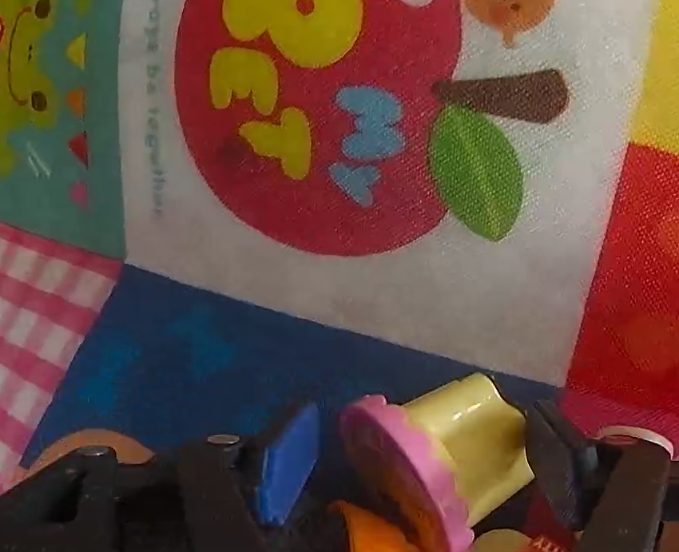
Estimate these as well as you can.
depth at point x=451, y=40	0.170 metres
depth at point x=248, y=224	0.236 metres
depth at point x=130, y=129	0.240 metres
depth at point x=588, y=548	0.061 metres
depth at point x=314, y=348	0.227 metres
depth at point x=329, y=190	0.215 metres
